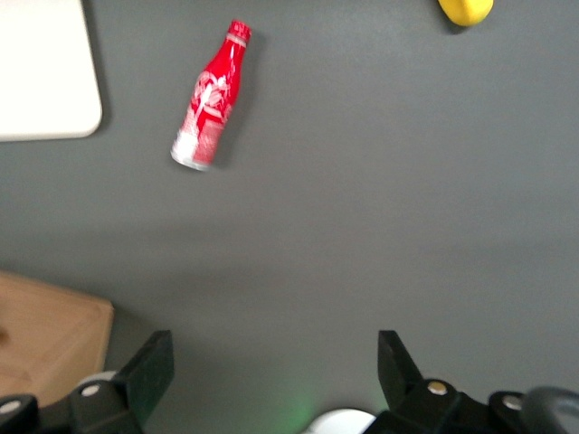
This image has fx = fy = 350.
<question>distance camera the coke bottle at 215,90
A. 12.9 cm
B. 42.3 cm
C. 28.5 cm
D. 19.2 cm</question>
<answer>B</answer>
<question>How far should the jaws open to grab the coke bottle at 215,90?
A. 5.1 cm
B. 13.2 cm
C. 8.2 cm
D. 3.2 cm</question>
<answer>A</answer>
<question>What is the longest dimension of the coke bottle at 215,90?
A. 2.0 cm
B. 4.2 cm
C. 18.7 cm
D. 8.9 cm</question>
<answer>C</answer>
